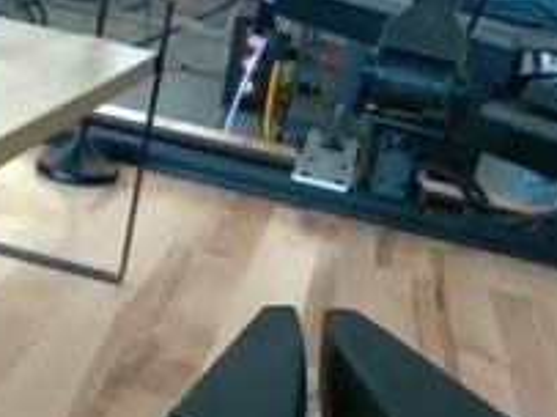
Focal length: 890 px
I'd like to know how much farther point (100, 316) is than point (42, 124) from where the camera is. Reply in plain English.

Close to 14.0 cm.

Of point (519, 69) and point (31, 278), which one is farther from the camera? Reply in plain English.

point (519, 69)

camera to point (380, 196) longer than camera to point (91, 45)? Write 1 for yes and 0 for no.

1

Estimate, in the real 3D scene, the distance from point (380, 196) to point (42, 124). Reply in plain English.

Roughly 45.7 cm in a straight line.

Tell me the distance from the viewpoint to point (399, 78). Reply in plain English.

Roughly 77.5 cm from the viewpoint.

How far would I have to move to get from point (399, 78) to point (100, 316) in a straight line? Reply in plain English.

It's about 38.3 cm.

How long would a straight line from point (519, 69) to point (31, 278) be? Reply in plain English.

92.1 cm or so.

